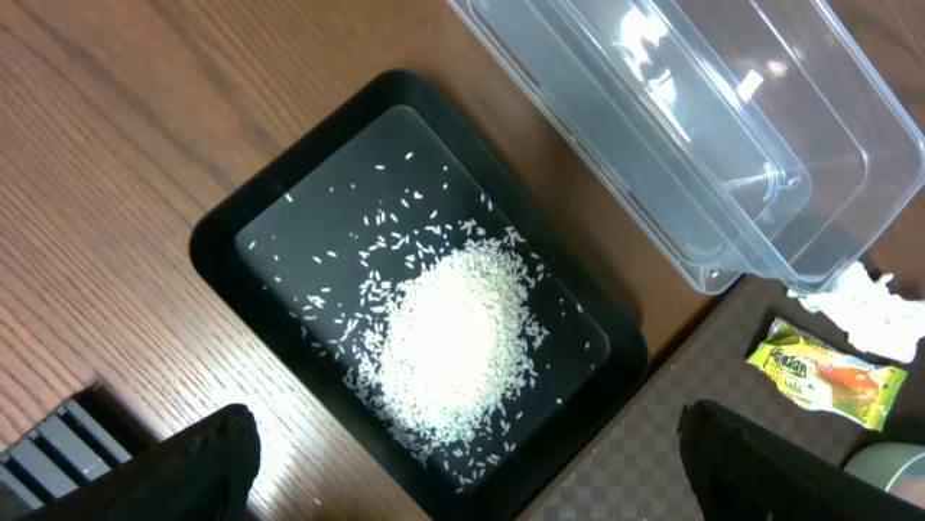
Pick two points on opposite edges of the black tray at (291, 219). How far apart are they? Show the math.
Real size ≈ 29.0 cm
Edge pixels: (287, 150), (574, 452)
Apparent size = √((574 − 287)² + (452 − 150)²) = 417 px
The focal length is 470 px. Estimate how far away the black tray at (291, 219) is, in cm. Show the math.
Depth = focal length × real size ÷ apparent size = 470 × 29.0 ÷ 417 = 32.7 cm
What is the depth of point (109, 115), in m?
0.31
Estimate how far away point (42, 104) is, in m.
0.31
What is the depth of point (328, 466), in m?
0.33
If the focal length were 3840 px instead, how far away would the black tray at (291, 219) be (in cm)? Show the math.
Depth = focal length × real size ÷ apparent size = 3840 × 29.0 ÷ 417 = 267.1 cm
